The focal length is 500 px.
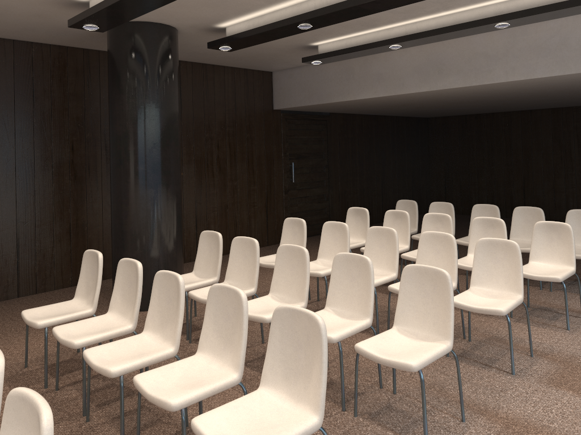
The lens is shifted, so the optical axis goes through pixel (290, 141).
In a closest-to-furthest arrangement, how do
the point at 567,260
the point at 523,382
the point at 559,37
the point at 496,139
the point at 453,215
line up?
1. the point at 523,382
2. the point at 567,260
3. the point at 559,37
4. the point at 453,215
5. the point at 496,139

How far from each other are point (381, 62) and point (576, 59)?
2626 mm

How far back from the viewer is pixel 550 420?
3.01 m

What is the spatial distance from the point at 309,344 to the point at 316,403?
0.26 m

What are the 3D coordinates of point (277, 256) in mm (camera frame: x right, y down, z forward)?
(-114, 986, 4237)

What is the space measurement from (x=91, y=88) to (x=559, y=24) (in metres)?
5.91

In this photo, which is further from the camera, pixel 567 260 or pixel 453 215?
pixel 453 215

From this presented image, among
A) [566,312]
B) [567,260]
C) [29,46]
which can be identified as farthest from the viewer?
[29,46]

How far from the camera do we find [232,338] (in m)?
2.85

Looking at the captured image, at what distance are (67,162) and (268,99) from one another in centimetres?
370

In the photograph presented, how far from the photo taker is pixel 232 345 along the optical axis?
9.30ft

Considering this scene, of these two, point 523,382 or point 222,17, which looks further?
point 222,17

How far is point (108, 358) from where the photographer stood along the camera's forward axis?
9.90ft

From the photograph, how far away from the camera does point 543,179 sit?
35.8ft

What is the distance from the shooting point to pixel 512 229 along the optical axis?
6332mm

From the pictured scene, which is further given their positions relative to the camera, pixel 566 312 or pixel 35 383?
pixel 566 312

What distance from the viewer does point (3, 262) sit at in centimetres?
593

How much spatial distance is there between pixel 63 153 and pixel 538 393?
5.78m

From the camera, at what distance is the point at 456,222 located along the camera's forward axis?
11.1 metres

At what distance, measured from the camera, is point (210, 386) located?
257cm

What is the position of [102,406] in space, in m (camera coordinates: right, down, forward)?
(-1.26, 1.79, 3.34)

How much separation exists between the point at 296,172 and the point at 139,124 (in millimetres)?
4548

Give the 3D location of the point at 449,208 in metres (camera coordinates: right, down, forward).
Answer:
(2.24, 0.95, 6.99)
